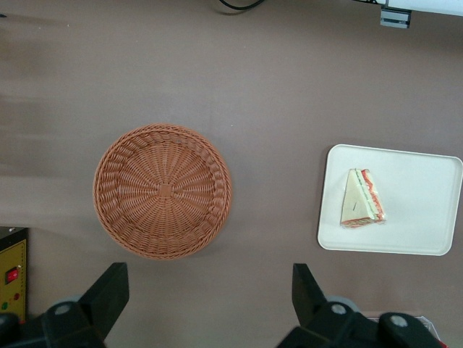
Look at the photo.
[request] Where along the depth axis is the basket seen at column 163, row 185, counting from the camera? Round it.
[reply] 25 inches
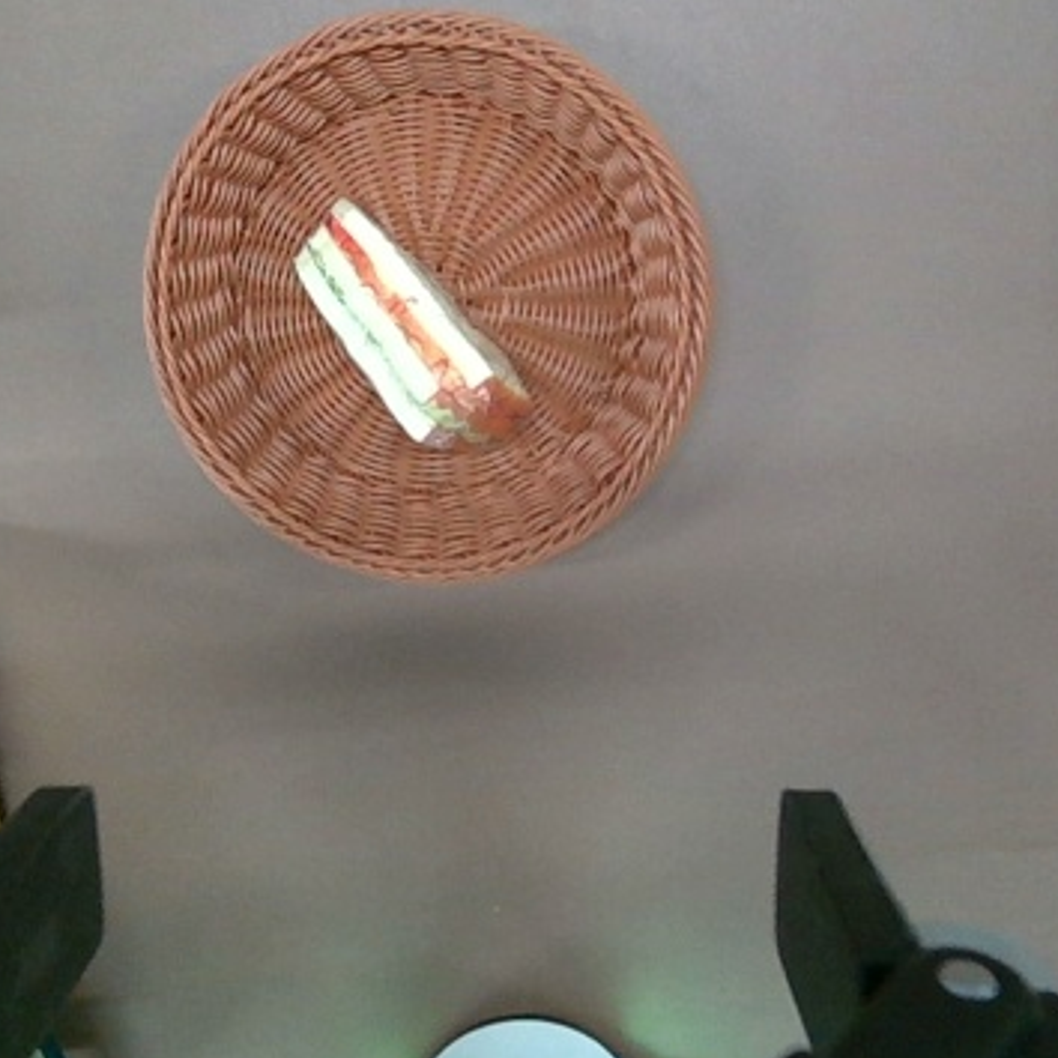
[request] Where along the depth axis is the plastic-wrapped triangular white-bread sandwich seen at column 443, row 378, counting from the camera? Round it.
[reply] 21 inches
